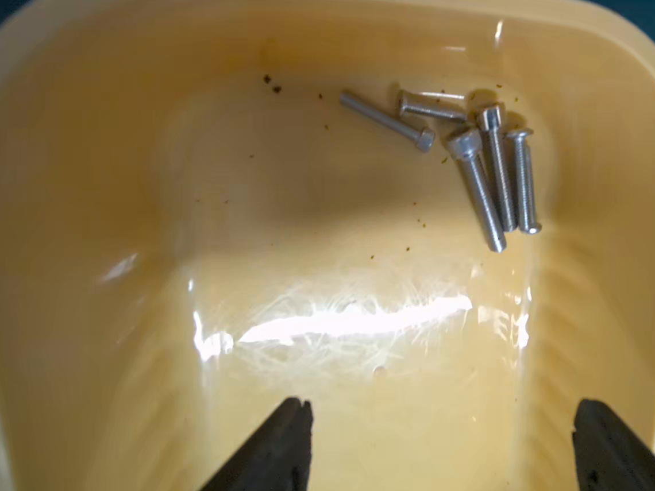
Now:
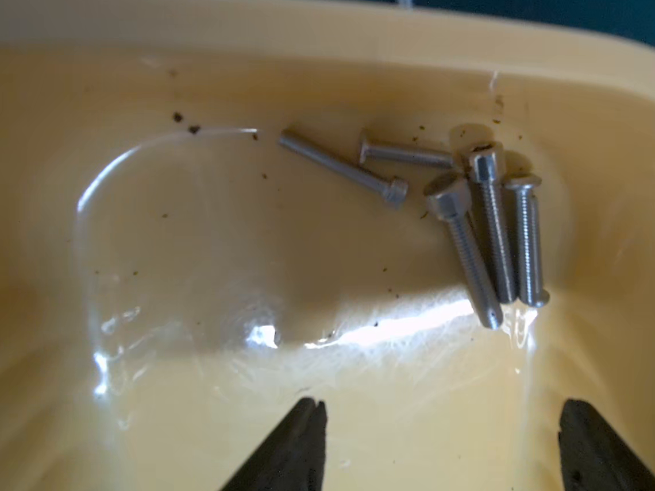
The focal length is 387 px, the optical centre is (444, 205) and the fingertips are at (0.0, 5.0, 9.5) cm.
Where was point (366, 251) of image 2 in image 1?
[401, 188]
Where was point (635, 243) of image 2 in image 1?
[604, 167]
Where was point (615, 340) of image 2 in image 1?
[593, 248]
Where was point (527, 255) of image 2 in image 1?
[523, 190]
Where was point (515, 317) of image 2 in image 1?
[516, 247]
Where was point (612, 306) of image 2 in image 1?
[590, 223]
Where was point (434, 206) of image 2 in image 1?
[453, 148]
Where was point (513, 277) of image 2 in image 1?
[513, 209]
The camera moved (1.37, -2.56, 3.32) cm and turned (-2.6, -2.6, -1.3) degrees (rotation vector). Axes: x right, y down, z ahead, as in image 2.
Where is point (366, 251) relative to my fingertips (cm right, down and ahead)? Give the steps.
In image 1: (401, 188)
Lens distortion: small
Corrected for the turn = (401, 188) rotated by (2.6, 2.6, 1.3) degrees = (419, 170)
Disparity in y = 170 - 251 = -81 px
Pixels from centre = 170 - 205 = -35 px
Depth = (focal length * move down - pixels from centre * move ahead) / disparity = (387 * (-2.56) - (-35) * 3.32) / (-81) = (-990.72 - (-116.2)) / (-81) = -874.52 / (-81) = 10.8 cm
Right of the camera = (x - centre x) * depth / focal length = (366 - 444) * 10.8 / 387 = -2.2 cm
Down from the camera = (y - centre y) * depth / focal length = (251 - 205) * 10.8 / 387 = 1.3 cm
Offset = (right, down, depth) - fingertips = (-2.2, 1.3, 10.8) - (0.0, 5.0, 9.5) = (-2.2, -3.7, 1.3) cm
Between the fingers? no
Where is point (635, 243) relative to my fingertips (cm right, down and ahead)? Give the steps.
In image 1: (604, 167)
Lens distortion: small
Corrected for the turn = (604, 167) rotated by (2.6, 2.6, 1.3) degrees = (627, 152)
Disparity in y = 152 - 243 = -91 px
Pixels from centre = 152 - 205 = -53 px
Depth = (focal length * move down - pixels from centre * move ahead) / disparity = (387 * (-2.56) - (-53) * 3.32) / (-91) = (-990.72 - (-175.96)) / (-91) = -814.76 / (-91) = 9.0 cm
Right of the camera = (x - centre x) * depth / focal length = (635 - 444) * 9.0 / 387 = 4.4 cm
Down from the camera = (y - centre y) * depth / focal length = (243 - 205) * 9.0 / 387 = 0.9 cm
Offset = (right, down, depth) - fingertips = (4.4, 0.9, 9.0) - (0.0, 5.0, 9.5) = (4.4, -4.1, -0.5) cm
Between the fingers? no
